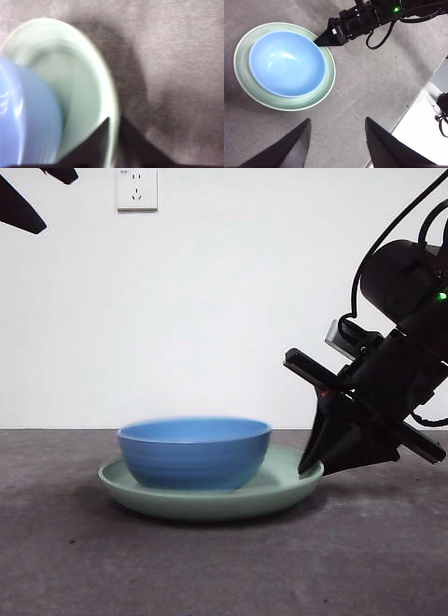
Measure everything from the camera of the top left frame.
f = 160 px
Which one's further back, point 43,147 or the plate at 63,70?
The plate at 63,70.
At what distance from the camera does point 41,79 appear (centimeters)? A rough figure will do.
14 cm.
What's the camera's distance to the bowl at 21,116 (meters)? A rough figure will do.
0.11 m.
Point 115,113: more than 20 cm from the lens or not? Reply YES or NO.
NO.
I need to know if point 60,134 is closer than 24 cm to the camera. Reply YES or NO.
YES.
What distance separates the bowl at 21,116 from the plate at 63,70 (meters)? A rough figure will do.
0.07 m.
